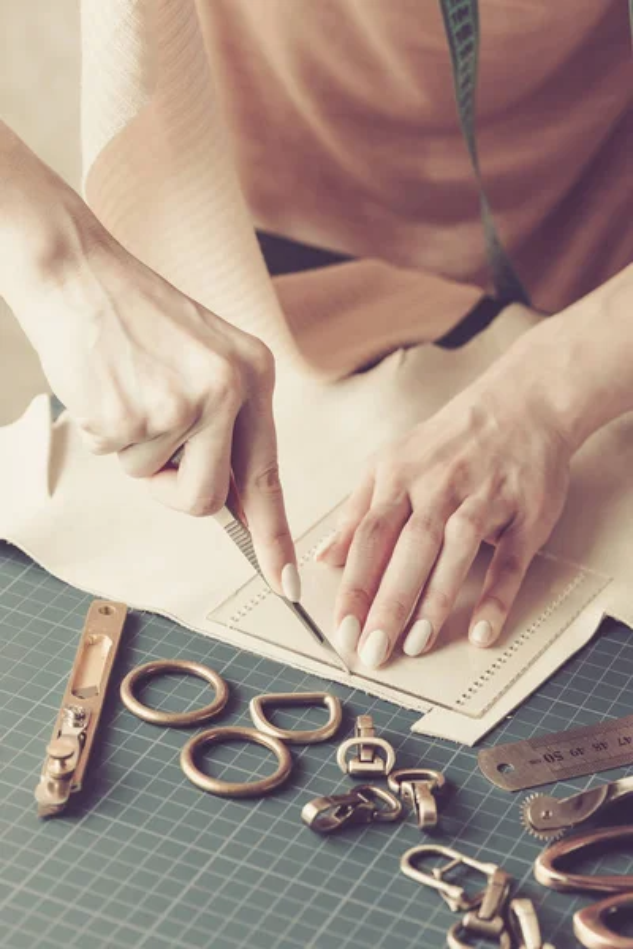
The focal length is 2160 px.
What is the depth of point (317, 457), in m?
1.129
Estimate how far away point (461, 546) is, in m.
1.003
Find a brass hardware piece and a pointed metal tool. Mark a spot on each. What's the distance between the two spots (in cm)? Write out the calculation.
Brass hardware piece: pixel (79, 707), depth ≈ 93.9 cm
Pointed metal tool: pixel (247, 551), depth ≈ 95.7 cm
Offset in the image plane ≈ 9.9 cm
Depth offset = 95.7 − 93.9 = 1.8 cm
Straight-line distance = √(offset in the image plane² + depth offset²) = √(9.9² + 1.8²) = 10.1 cm
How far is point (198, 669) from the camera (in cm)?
96.5
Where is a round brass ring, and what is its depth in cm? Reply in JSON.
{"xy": [235, 785], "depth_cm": 89.9}
